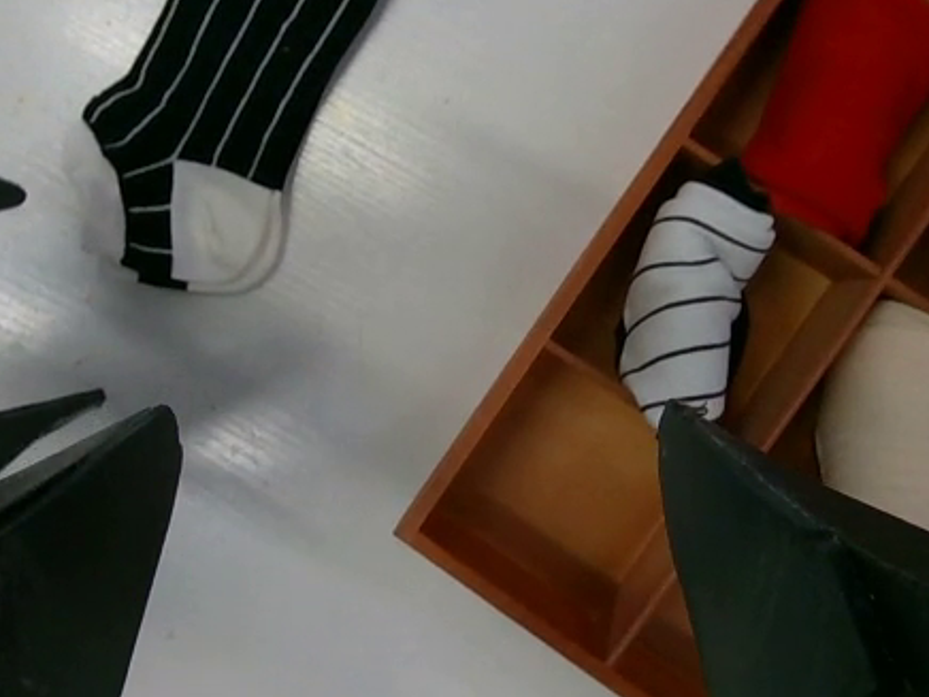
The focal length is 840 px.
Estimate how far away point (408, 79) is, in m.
0.348
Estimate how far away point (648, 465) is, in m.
0.337
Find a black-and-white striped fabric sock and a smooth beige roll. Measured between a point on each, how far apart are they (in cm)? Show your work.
Black-and-white striped fabric sock: at (708, 244), depth ≈ 28.8 cm
Smooth beige roll: at (910, 391), depth ≈ 28.1 cm
Gap across the image ≈ 8.3 cm
Depth gap = 28.8 − 28.1 = 0.7 cm
Straight-line distance = √(gap across the image² + depth gap²) = √(8.3² + 0.7²) = 8.3 cm
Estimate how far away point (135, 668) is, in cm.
36.4
